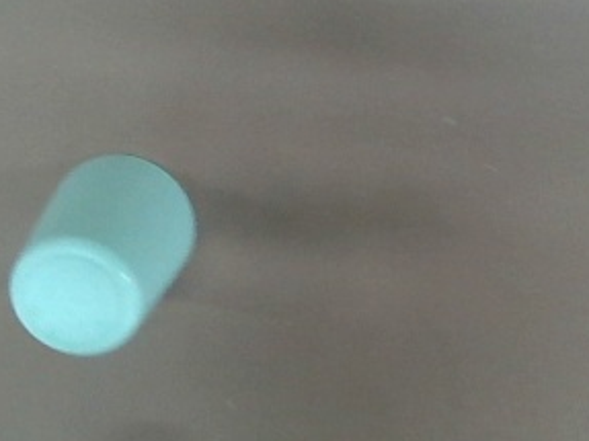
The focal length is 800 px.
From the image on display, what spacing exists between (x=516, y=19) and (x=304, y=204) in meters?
0.138

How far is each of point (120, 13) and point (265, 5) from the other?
69 mm

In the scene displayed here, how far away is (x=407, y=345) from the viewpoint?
43.7cm

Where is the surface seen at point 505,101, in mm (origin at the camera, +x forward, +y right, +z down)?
(381, 103, -58)

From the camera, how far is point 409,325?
0.432 metres

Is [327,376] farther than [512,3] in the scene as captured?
Yes

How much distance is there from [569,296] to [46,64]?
293 mm

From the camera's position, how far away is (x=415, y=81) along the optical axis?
37.9 centimetres

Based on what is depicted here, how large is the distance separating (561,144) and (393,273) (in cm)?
10.9

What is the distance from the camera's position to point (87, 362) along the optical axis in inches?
17.81

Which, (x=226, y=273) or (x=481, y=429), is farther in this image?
(x=481, y=429)

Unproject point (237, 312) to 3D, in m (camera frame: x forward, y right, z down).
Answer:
(0.435, -0.031, 0.050)

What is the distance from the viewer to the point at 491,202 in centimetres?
40.2

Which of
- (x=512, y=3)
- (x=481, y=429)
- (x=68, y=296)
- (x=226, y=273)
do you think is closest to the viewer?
(x=68, y=296)

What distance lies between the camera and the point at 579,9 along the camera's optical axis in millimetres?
362

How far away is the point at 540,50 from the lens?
370 mm

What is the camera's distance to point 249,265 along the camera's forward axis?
0.423 metres

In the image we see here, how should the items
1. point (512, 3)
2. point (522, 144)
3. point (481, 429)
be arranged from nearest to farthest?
point (512, 3) → point (522, 144) → point (481, 429)

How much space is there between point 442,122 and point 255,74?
0.094 meters

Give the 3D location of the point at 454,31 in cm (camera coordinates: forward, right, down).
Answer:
(36.9, 7.6, -8.9)

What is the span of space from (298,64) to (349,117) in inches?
1.43

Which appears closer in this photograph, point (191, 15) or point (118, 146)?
point (191, 15)

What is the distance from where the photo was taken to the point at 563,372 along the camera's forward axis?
0.438m
